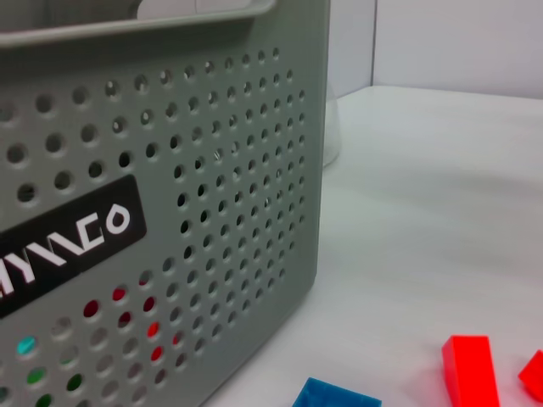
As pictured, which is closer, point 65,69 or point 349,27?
point 65,69

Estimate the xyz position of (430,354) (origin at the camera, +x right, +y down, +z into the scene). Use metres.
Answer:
(0.080, 0.072, 0.255)

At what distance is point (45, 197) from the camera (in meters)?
0.135

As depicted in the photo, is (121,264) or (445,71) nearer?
(121,264)

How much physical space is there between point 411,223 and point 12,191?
1.009ft

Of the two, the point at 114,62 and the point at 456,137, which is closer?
the point at 114,62

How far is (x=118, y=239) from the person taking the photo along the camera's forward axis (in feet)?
0.514

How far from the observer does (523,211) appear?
39.5cm

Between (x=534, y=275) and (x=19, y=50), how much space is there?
30.3 centimetres

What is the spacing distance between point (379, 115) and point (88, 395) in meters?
0.567

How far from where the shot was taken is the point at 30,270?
13.6 cm

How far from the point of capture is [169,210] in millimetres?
172

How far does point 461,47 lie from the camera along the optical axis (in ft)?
2.469

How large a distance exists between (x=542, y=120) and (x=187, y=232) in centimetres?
56.6

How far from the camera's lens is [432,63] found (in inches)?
30.78

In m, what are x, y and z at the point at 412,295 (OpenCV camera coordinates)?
(0.085, 0.051, 0.300)

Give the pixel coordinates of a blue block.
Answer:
(335,395)

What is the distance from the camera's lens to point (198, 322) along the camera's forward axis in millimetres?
202
